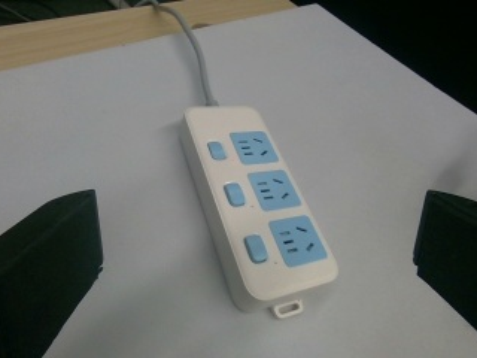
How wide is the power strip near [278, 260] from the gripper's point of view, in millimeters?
Around 73 millimeters, I'd say.
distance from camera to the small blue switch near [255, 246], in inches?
Close to 8.1 inches.
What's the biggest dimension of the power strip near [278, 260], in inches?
6.8 inches.
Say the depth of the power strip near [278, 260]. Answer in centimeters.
Roughly 20.7 centimeters.
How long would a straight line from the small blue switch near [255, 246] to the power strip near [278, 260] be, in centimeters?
1.7 centimeters or so.
